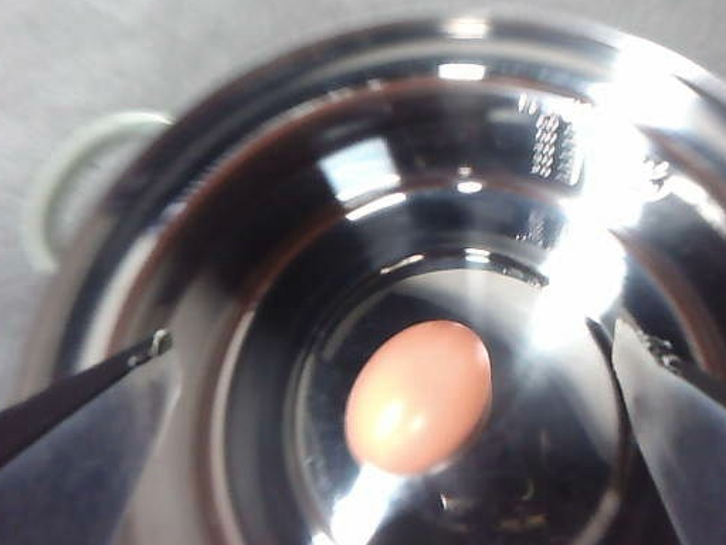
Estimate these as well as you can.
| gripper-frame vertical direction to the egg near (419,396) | Down. |
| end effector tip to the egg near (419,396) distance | 8 centimetres. |
